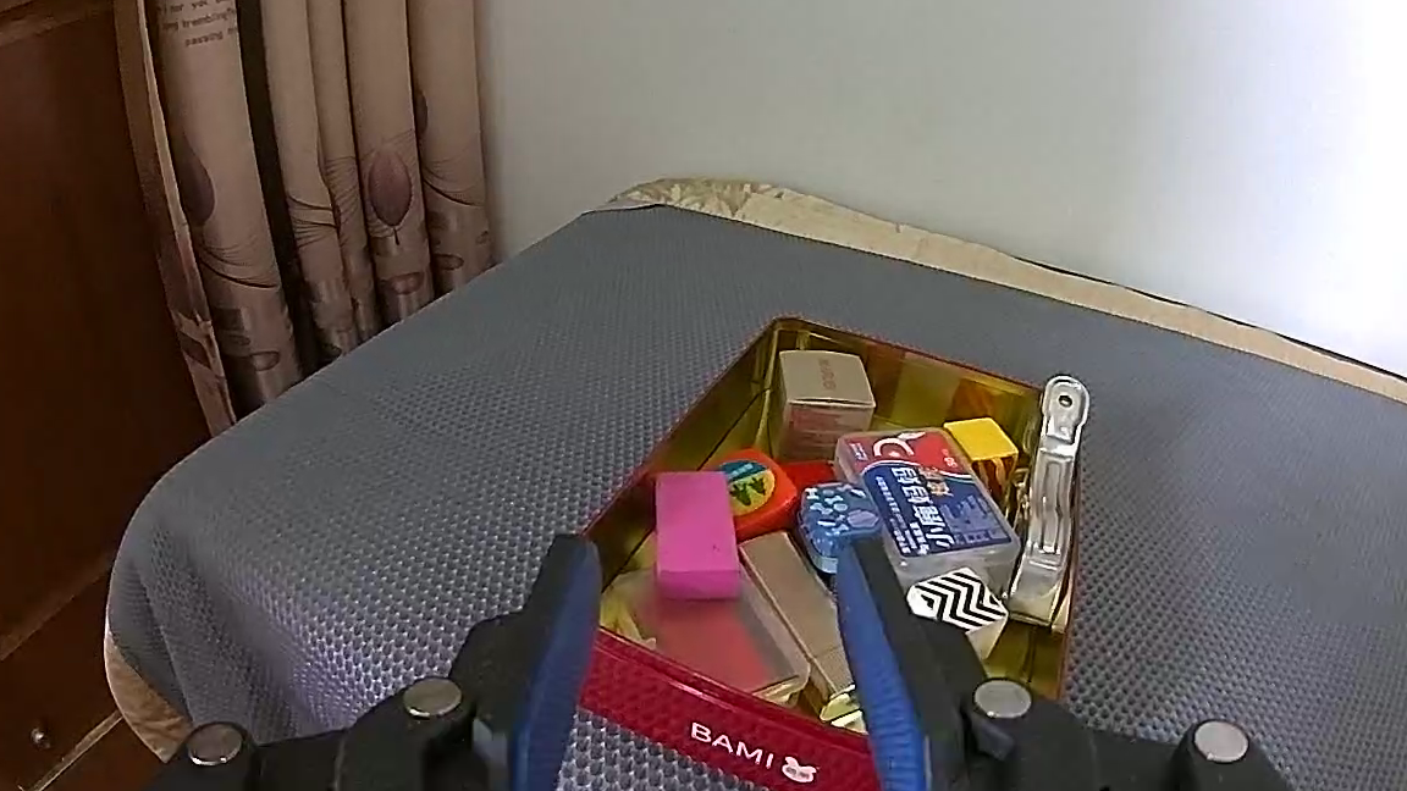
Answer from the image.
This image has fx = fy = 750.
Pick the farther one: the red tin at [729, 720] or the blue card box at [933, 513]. the blue card box
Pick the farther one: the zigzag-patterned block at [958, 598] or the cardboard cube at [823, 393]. the cardboard cube
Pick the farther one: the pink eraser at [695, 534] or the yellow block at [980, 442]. the yellow block
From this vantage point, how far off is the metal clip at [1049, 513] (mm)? roughly 302 mm
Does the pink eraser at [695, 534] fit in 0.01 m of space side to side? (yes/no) no
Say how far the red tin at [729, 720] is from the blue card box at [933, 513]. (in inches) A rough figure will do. roughly 5 in
